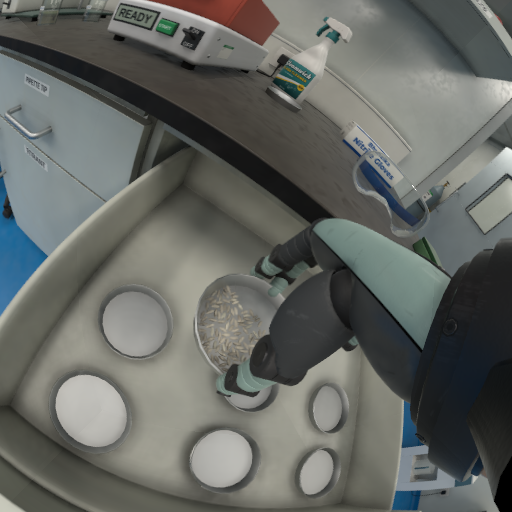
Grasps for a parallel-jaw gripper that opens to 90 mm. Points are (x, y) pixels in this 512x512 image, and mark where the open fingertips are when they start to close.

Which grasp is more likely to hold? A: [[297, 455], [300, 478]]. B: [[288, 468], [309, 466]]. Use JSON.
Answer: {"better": "B", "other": "slips"}

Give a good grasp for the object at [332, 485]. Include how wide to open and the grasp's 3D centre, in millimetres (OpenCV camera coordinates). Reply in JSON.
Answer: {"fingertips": [[294, 496], [313, 445]], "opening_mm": 89, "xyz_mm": [70, 309, 219]}

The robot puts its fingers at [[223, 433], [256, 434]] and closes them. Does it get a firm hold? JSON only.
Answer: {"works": false, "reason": "finger_hits_object"}

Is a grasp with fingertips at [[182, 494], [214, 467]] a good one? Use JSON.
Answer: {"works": false, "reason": "blocked"}

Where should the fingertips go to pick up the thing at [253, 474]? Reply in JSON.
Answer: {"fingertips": [[236, 459], [270, 454]]}

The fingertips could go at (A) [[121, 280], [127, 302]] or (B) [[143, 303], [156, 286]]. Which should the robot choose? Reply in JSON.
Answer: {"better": "B", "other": "blocked"}

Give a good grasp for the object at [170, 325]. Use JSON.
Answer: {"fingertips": [[157, 330], [179, 337]]}

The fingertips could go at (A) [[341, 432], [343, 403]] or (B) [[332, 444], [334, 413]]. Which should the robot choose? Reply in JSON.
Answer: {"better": "B", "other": "finger_hits_object"}

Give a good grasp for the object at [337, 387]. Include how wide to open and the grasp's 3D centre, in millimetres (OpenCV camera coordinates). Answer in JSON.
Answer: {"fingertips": [[332, 399], [345, 387]], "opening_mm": 44, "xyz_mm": [146, 240, 330]}

